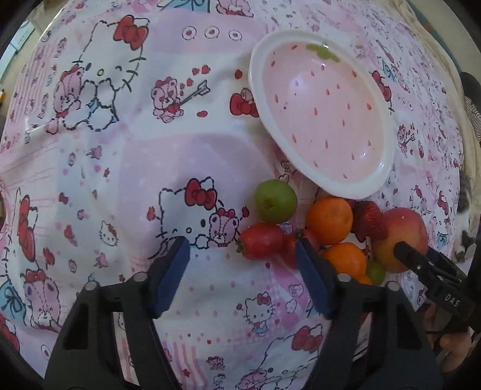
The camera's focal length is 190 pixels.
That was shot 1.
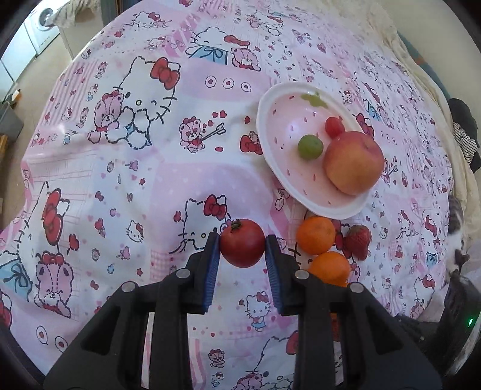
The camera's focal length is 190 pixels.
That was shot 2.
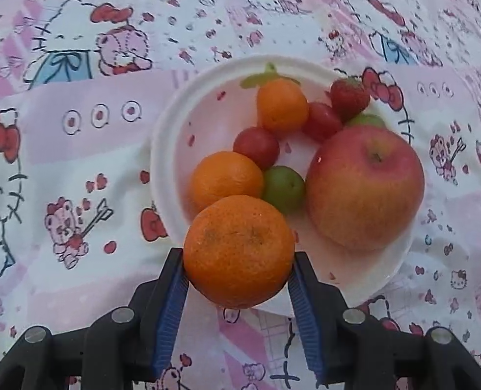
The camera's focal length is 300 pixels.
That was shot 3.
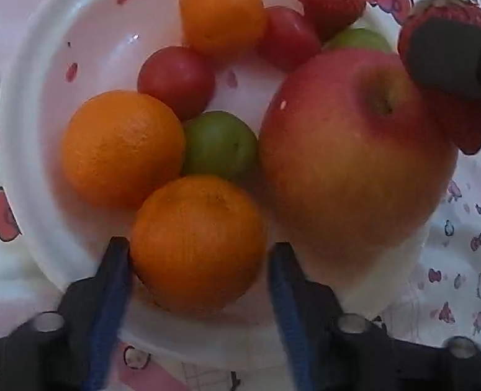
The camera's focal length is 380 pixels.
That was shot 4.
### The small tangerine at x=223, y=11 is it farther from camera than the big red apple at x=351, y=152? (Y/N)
Y

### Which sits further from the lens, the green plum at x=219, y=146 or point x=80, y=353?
The green plum at x=219, y=146

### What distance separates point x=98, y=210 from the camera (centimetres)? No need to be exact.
14cm

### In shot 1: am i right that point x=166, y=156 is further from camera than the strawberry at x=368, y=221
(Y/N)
N

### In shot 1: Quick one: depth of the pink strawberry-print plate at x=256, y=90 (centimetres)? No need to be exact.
13cm

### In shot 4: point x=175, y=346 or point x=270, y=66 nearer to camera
Point x=175, y=346

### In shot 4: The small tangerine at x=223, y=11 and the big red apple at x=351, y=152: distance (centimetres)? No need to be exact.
8cm

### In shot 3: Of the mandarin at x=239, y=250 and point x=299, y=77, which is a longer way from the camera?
Point x=299, y=77

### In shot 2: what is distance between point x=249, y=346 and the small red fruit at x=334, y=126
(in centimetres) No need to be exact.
29cm

